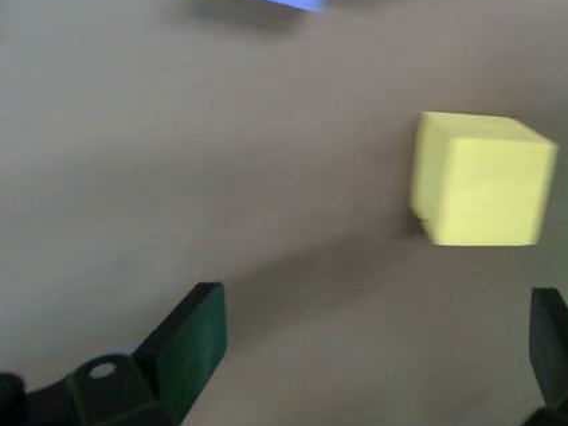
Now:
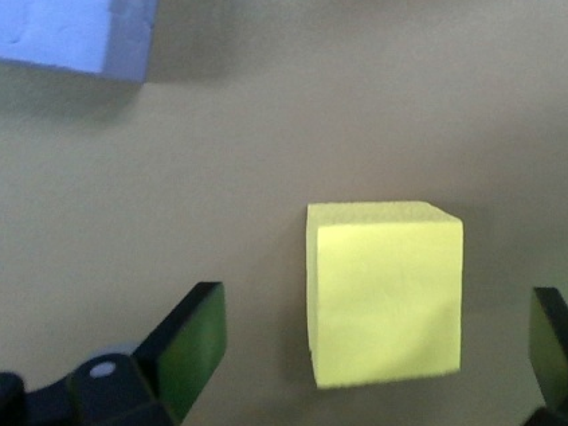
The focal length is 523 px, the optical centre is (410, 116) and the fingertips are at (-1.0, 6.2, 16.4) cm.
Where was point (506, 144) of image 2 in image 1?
out of view
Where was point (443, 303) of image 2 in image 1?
[530, 200]
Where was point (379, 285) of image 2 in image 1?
[488, 183]
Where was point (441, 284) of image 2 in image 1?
[530, 187]
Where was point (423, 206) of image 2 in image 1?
[515, 123]
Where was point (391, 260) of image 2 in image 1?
[499, 166]
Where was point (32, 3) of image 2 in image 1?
out of view
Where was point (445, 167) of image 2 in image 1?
[531, 92]
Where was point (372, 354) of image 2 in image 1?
[476, 228]
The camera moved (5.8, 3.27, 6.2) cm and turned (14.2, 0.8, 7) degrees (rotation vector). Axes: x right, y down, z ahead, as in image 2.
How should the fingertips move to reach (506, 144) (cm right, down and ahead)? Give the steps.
Same point in image 1: out of view, so can't triangulate
Estimated depth ≈ 28.0 cm
Right of the camera = (x - centre x) · depth / focal length = (506 - 410) · 28.0 / 523 = 5.1 cm
Down from the camera = (y - centre y) · depth / focal length = (144 - 116) · 28.0 / 523 = 1.5 cm
Offset = (right, down, depth) - fingertips = (5.1, 1.5, 28.0) - (-1.0, 6.2, 16.4) = (6.1, -4.7, 11.6) cm
Between the fingers? no
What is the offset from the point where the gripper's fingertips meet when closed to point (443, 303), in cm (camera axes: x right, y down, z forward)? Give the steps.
Same point in image 1: (530, 200)
Lens distortion: small
Corrected for the turn = (530, 200) rotated by (-14.2, -0.8, -7) degrees = (549, 324)
Disparity in x = 549 - 443 = 106 px
Pixels from centre = 549 - 410 = 139 px
Depth = (focal length · move right - pixels from centre · move ahead) / disparity = (523 · 5.8 - 139 · 6.2) / 106 = (3033.4 - 861.8) / 106 = 2171.6 / 106 = 20.5 cm
Right of the camera = (x - centre x) · depth / focal length = (443 - 410) · 20.5 / 523 = 1.3 cm
Down from the camera = (y - centre y) · depth / focal length = (303 - 116) · 20.5 / 523 = 7.3 cm
Offset = (right, down, depth) - fingertips = (1.3, 7.3, 20.5) - (-1.0, 6.2, 16.4) = (2.3, 1.1, 4.1) cm
Between the fingers? no
